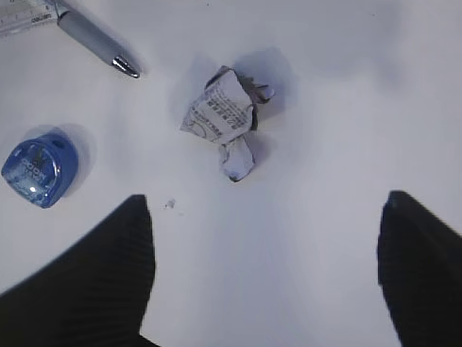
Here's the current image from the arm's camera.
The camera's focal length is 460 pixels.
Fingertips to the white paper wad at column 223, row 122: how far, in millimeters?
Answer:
approximately 142 millimetres
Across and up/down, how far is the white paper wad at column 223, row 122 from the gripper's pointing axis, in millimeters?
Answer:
left: 20 millimetres, down: 41 millimetres
